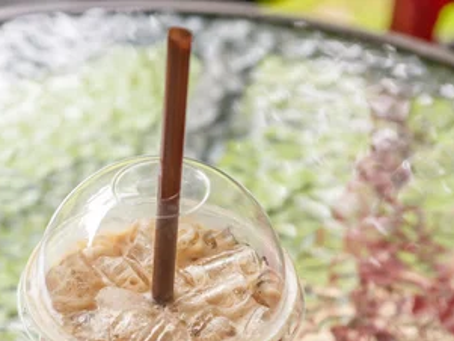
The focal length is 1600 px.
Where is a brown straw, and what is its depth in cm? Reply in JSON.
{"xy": [171, 160], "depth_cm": 55.0}
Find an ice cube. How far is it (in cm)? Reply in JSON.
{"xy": [214, 294], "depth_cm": 57.1}
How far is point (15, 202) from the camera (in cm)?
83.5
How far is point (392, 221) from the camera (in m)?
0.79
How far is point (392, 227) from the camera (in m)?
0.79
